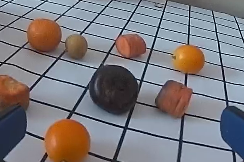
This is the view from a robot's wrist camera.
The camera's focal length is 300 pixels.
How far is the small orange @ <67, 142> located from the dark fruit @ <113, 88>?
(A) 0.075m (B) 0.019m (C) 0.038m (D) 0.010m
A

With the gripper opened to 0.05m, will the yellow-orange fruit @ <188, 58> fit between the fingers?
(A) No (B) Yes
B

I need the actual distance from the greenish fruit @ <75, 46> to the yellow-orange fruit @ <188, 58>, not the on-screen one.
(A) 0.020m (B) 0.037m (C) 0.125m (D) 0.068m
C

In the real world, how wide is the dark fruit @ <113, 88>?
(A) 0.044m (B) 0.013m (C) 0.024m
A

